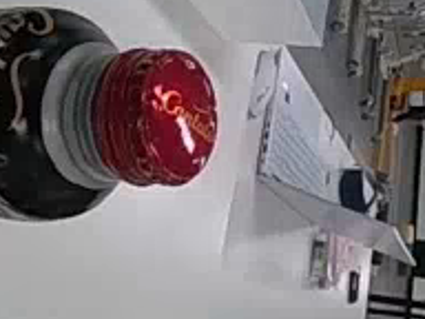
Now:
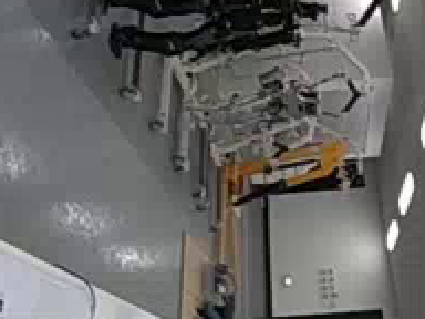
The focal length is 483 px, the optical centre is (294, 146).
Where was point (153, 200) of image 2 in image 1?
[328, 98]
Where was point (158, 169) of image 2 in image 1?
[334, 70]
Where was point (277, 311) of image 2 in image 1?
[421, 234]
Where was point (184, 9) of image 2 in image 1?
out of view
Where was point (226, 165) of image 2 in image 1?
[392, 79]
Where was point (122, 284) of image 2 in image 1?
hidden
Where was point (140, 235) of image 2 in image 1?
hidden
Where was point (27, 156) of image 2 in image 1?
hidden
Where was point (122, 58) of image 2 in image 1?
out of view
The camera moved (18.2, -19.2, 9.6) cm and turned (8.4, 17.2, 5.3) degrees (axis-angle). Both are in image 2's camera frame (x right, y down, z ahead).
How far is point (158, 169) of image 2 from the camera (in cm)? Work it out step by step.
In image 1: (334, 70)
Lens distortion: small
With the camera's turn undone = (334, 70) rotated by (-8.4, -17.2, -5.3) degrees = (184, 144)
Disparity in x = 184 − 158 = 26 px
Pixels from centre = 184 − 294 = -110 px
Depth = (focal length × move right − pixels from centre × move ahead) / disparity = (483 × 18.2 − (-110) × 9.6) / 26 = (8790.6 − (-1056)) / 26 = 9846.6 / 26 = 378.7 cm
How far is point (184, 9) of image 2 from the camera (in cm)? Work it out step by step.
In image 1: out of view, so can't triangulate
Depth by eye ≈ 282.1 cm
